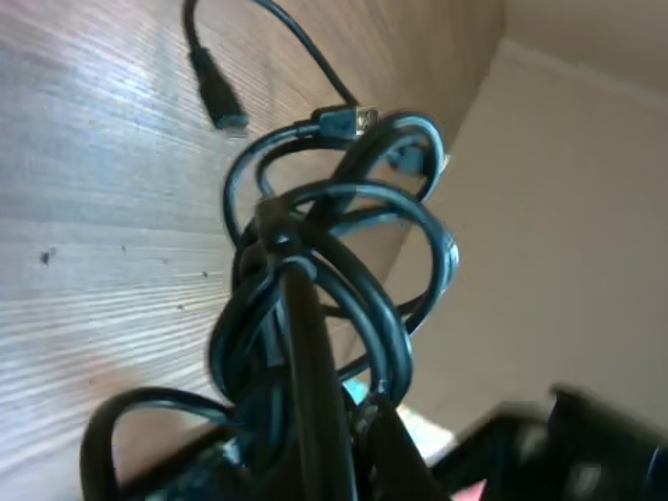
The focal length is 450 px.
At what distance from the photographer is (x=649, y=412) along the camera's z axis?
80.2 cm

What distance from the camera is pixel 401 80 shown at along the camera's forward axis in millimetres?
551

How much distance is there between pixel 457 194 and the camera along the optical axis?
931mm

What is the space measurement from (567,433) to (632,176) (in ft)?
2.75

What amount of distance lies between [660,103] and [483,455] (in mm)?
921

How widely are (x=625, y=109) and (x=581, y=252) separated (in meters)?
0.28

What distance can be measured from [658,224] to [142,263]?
875 millimetres

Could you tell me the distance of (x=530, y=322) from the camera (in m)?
0.88

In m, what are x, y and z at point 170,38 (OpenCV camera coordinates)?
(-0.091, -0.118, 0.254)

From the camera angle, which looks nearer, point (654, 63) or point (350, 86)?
point (350, 86)

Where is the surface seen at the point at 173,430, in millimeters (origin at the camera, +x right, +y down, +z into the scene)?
(-165, 185, 470)

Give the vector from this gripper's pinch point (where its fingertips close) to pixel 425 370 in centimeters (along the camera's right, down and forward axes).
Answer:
(19.1, 22.3, 85.9)

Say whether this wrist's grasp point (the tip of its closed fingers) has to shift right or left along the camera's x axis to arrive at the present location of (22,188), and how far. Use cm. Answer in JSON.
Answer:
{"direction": "left", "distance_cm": 15.4}

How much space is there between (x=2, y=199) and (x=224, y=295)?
231 millimetres

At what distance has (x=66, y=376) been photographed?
1.008ft

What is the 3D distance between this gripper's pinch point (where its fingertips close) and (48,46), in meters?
0.21

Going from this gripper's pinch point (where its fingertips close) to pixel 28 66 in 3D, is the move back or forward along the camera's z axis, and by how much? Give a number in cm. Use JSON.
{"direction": "forward", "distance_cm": 10.6}

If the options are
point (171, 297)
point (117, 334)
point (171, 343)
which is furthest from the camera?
point (171, 343)

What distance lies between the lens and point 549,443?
0.484 feet

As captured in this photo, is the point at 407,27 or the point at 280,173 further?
the point at 407,27

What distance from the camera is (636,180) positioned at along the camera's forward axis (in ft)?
2.65

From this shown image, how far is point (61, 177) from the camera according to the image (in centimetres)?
23.9

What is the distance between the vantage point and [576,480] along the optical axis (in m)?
0.13

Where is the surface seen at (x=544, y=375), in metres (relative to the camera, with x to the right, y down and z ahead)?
(0.417, 0.247, 0.868)

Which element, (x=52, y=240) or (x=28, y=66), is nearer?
(x=28, y=66)

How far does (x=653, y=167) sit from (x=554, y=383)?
1.469 ft

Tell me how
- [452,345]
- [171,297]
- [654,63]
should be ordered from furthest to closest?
1. [452,345]
2. [654,63]
3. [171,297]
